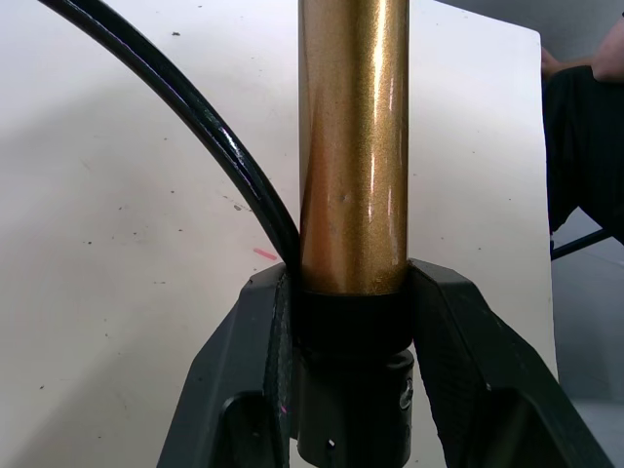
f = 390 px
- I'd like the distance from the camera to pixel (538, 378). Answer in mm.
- Somewhere near 59 millimetres.
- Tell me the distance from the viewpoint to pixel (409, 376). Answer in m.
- It's 0.088 metres away.
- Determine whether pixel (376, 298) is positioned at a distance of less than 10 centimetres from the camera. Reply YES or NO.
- YES
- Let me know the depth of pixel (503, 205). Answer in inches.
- Maybe 9.2 inches.
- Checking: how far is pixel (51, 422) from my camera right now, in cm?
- 11.7 centimetres or so.
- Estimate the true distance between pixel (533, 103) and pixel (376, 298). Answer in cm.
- Estimated: 33.7 centimetres.
